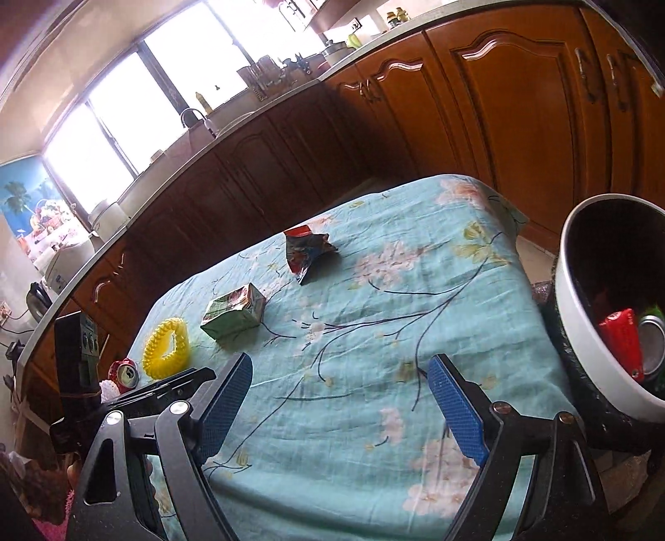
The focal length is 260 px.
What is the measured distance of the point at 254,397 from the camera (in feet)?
0.69

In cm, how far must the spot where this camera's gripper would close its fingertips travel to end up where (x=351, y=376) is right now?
6.1

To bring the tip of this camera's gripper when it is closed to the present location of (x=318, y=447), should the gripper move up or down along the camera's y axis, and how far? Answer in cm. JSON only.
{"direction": "down", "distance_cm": 7.6}

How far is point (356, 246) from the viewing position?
0.29m

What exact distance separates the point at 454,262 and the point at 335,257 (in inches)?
5.46

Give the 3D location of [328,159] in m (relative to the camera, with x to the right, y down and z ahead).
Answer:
(-0.052, -0.699, 1.304)

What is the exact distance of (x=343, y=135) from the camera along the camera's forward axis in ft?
4.10

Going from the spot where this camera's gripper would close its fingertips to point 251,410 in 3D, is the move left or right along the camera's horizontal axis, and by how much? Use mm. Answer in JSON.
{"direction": "left", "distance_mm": 79}

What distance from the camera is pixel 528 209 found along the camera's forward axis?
0.56 meters

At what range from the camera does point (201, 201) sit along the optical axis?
1.20 metres

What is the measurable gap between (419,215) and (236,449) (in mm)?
300

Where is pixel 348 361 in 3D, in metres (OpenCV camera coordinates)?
(0.008, 0.059, 0.192)

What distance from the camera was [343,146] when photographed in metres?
1.29

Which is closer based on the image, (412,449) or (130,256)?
(412,449)

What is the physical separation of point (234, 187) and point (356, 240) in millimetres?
1190

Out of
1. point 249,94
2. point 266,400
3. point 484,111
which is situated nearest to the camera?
point 266,400

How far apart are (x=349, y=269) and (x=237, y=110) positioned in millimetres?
1659

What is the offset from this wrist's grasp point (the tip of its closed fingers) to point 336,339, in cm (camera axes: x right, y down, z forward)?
(-0.3, 0.9, 8.4)

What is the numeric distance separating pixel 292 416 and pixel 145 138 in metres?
2.20

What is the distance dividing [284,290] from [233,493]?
0.750 feet

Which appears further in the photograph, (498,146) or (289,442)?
(498,146)

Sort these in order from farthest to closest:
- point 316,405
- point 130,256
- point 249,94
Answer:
point 249,94 > point 130,256 > point 316,405

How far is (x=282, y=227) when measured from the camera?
142.9cm

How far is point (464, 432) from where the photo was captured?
0.237ft

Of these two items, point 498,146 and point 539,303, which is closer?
point 539,303

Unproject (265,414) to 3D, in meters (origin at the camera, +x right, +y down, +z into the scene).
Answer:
(-0.062, 0.109, 0.193)

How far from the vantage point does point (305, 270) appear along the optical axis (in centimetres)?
30.1
